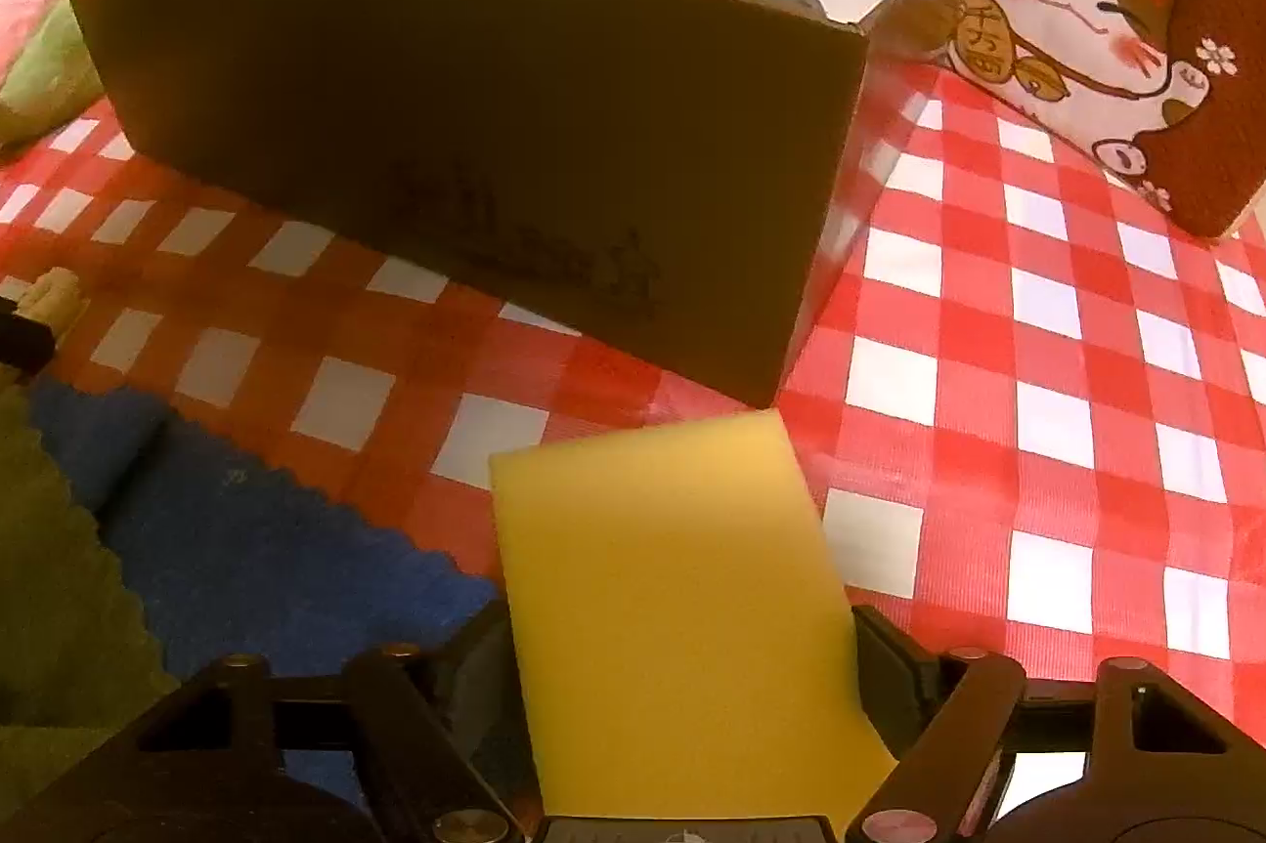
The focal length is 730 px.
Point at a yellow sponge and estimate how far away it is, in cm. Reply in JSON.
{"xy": [682, 623], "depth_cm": 13.1}
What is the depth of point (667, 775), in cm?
11.6
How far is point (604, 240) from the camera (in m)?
0.180
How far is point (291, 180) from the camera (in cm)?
22.4
